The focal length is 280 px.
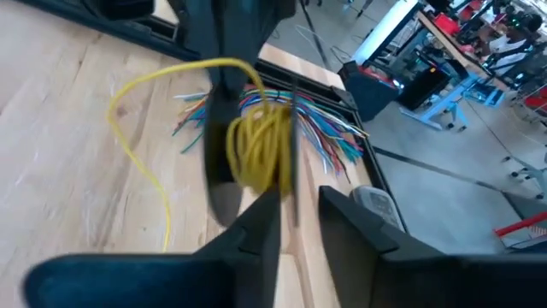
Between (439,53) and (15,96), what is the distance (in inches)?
142.42

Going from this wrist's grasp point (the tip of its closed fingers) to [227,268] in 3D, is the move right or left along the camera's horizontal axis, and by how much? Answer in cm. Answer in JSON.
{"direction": "left", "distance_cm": 1.6}

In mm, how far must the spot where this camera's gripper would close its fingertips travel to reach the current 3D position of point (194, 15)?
95

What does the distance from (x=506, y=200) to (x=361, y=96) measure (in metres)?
2.200

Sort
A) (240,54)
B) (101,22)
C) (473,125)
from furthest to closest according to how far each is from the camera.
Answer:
1. (473,125)
2. (101,22)
3. (240,54)

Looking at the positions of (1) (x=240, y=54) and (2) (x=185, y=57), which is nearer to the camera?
(1) (x=240, y=54)

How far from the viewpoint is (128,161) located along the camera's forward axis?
31.4 centimetres

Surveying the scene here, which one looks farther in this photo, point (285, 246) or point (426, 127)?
point (426, 127)

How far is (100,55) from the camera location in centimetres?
38.6

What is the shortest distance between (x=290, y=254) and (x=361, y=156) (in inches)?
11.12

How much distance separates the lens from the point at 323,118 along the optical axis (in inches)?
21.36

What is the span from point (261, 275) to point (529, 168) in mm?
4756

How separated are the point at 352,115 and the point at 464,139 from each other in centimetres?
363.3

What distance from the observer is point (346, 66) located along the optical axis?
1996 mm

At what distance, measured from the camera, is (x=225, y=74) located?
12.4 centimetres

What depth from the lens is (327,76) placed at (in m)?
0.698

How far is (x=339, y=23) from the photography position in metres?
3.726

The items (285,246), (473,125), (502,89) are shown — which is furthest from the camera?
(473,125)

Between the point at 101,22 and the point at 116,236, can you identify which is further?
the point at 101,22

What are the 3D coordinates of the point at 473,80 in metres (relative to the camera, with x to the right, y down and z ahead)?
(2.035, -0.720, 2.766)

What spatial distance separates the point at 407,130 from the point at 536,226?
1.334 meters

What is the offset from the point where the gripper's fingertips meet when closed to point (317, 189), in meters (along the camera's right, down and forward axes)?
(0.061, 0.040, 0.330)

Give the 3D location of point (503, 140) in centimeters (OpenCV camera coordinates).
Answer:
(333.0, -16.4, 393.9)

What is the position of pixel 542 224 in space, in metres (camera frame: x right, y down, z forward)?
(2.333, 0.626, 2.373)

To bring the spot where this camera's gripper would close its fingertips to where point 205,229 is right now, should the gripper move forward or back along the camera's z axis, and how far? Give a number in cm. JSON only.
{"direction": "forward", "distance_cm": 20.0}

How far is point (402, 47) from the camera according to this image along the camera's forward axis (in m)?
3.311

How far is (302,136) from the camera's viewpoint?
50.3 centimetres
